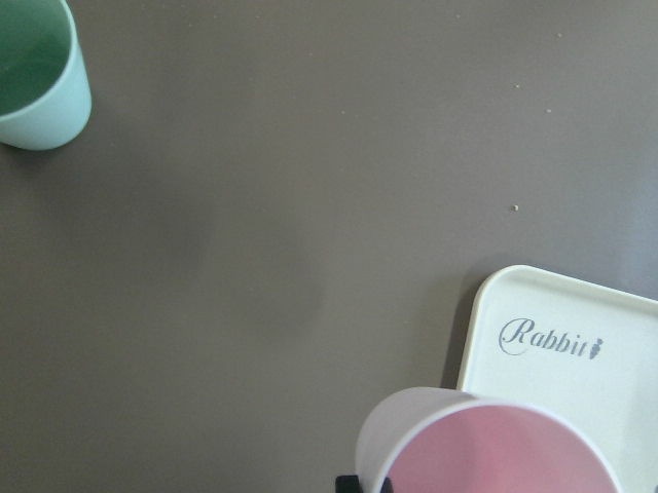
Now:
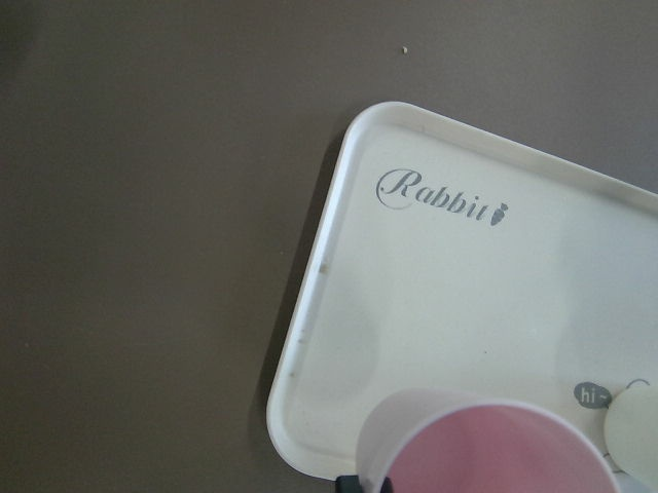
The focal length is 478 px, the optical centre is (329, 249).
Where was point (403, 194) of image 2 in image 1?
[520, 341]
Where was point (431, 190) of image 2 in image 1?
[542, 334]
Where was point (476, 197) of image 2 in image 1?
[578, 336]
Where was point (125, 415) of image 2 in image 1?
out of view
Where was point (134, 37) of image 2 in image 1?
[295, 223]
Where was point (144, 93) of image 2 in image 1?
[307, 274]
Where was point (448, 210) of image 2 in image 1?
[556, 350]
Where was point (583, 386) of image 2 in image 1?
out of view
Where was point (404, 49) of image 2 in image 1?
[515, 207]
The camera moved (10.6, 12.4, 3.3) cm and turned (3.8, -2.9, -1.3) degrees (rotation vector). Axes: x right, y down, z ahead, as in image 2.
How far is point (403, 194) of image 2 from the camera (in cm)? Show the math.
In image 1: (520, 341)
Lens distortion: small
With the camera's turn undone = (520, 341) rotated by (-3.8, 2.9, 1.3) degrees = (549, 382)
Shift in y = 382 - 194 = 188 px
Pixels from centre = 382 - 249 = 133 px
Depth = (focal length · move down - pixels from centre · move ahead) / shift = (478 · 12.4 - 133 · 3.3) / 188 = (5927.2 - 438.9) / 188 = 5488.3 / 188 = 29.2 cm
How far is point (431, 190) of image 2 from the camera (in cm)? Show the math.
In image 1: (542, 334)
Lens distortion: small
With the camera's turn undone = (542, 334) rotated by (-3.8, 2.9, 1.3) degrees = (573, 375)
Shift in y = 375 - 190 = 185 px
Pixels from centre = 375 - 249 = 126 px
Depth = (focal length · move down - pixels from centre · move ahead) / shift = (478 · 12.4 - 126 · 3.3) / 185 = (5927.2 - 415.8) / 185 = 5511.4 / 185 = 29.8 cm
